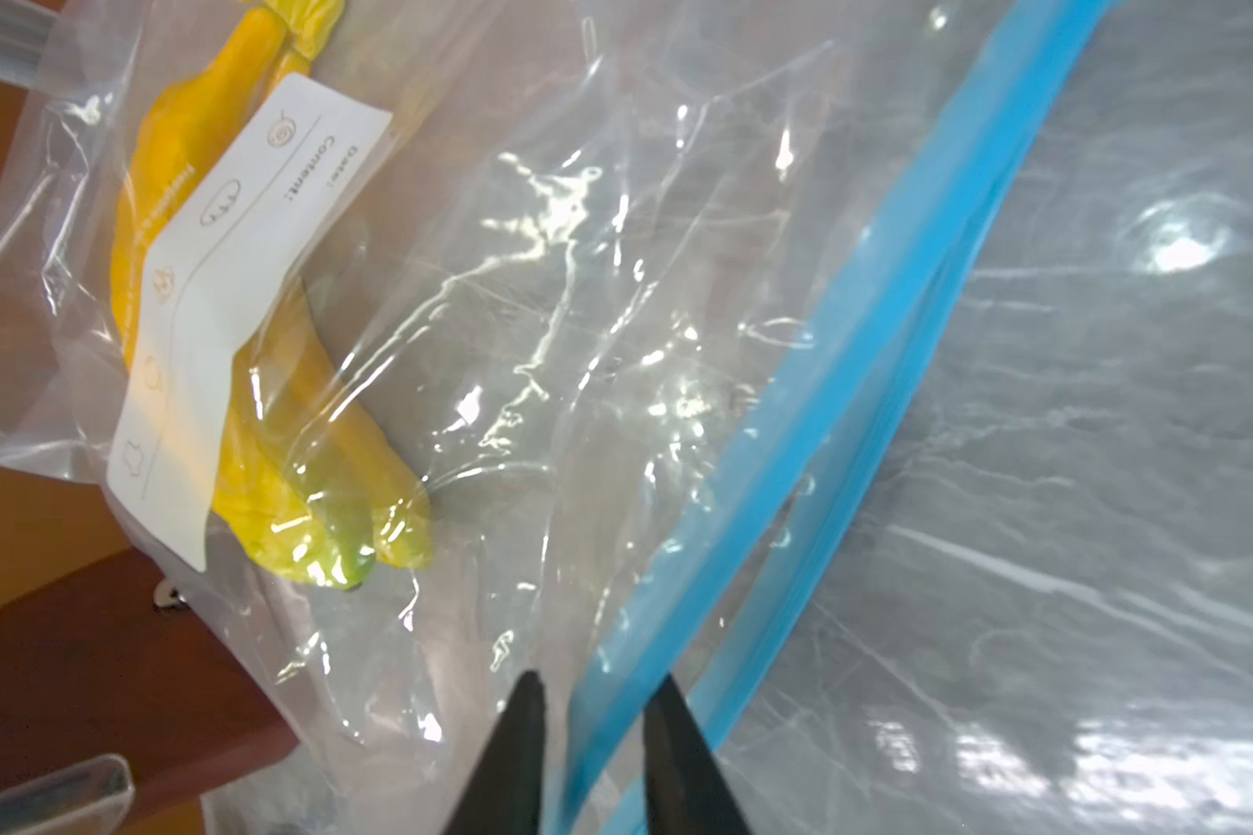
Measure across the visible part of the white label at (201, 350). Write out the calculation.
Real size ≈ 13.9 cm
Edges: (132, 514), (315, 82)
Apparent size = √((315 − 132)² + (514 − 82)²) = 469 px
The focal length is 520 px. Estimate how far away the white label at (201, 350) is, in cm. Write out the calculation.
Depth = focal length × real size ÷ apparent size = 520 × 13.9 ÷ 469 = 15.4 cm
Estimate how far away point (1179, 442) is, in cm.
8.4
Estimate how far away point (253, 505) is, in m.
0.15
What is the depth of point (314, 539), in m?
0.15
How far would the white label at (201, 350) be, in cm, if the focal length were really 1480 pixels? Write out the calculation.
Depth = focal length × real size ÷ apparent size = 1480 × 13.9 ÷ 469 = 43.9 cm
